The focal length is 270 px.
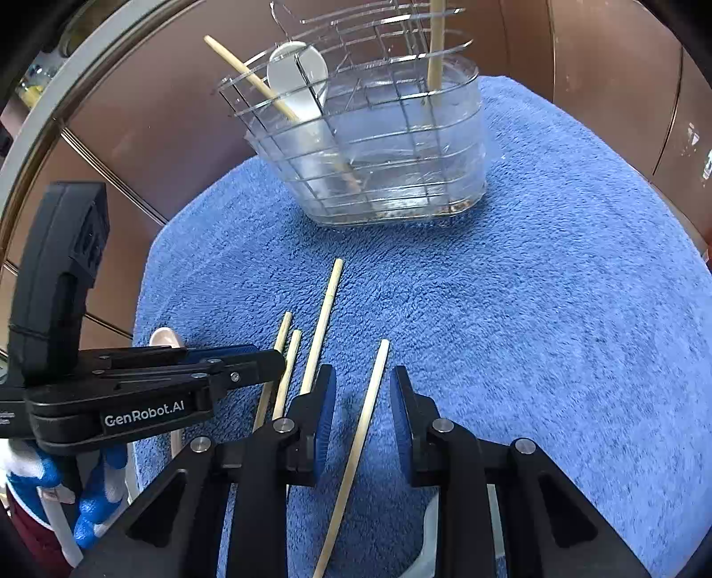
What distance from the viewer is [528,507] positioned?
0.042 m

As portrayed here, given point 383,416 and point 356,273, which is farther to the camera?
point 356,273

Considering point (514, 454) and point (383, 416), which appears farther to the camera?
point (383, 416)

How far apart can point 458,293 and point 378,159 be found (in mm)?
84

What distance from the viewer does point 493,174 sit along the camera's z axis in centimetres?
17.3

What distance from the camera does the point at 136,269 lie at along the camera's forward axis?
13.36 inches

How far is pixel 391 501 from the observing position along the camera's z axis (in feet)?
0.365

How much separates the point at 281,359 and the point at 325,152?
0.381 ft

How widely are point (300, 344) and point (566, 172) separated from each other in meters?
0.237

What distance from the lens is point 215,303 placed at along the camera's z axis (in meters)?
0.208

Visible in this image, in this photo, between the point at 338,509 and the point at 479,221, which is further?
the point at 479,221

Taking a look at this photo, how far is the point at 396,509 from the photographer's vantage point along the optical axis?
10.9cm

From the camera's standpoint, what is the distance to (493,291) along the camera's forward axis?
0.141 metres

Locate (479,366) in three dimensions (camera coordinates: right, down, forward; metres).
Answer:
(0.059, 0.032, 0.128)

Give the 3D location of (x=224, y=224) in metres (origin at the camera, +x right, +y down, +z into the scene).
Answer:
(-0.143, -0.081, 0.252)

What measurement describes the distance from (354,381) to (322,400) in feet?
0.177

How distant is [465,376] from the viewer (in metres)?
0.128

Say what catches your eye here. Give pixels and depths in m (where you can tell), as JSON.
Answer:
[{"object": "towel", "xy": [556, 334], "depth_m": 0.119}, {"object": "pale spoon handle", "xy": [427, 547]}, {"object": "wire utensil holder", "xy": [378, 147]}]
